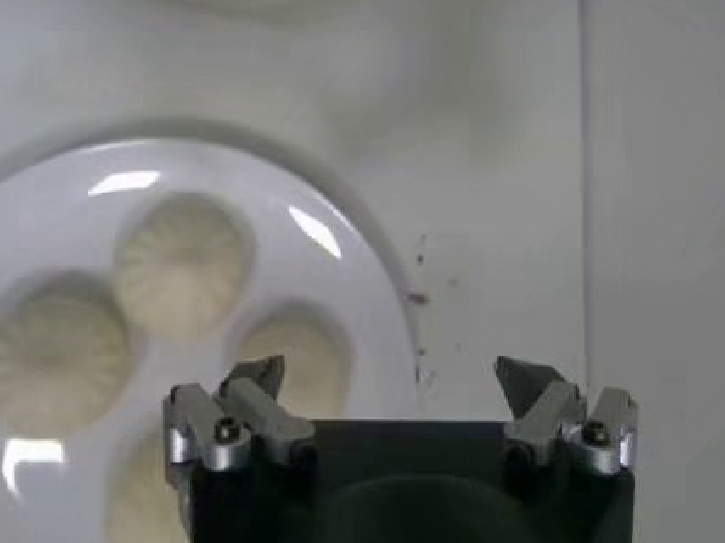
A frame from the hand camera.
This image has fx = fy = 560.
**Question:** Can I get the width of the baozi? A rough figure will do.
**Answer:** Roughly 8 cm.

